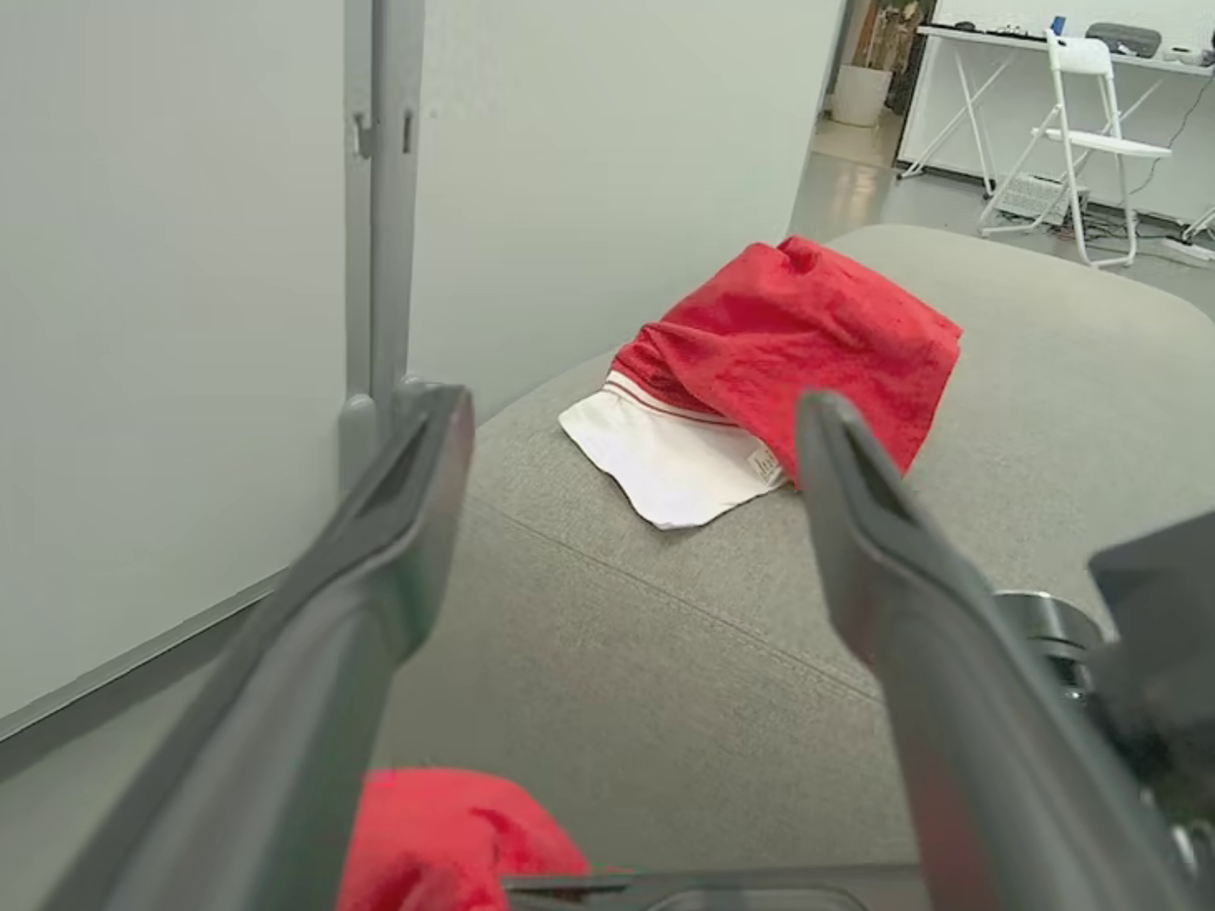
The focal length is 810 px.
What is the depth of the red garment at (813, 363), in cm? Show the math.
True size ≈ 17.7 cm
Endpoints: (695, 291), (926, 433)
Apparent size = sqrt((926 - 695)^2 + (433 - 291)^2) = 271 px
Distance = focal length * true size / apparent size = 810 * 17.7 / 271 = 52.9 cm
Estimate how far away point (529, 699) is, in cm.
46.0
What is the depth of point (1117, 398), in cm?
68.9
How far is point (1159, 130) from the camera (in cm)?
340.2
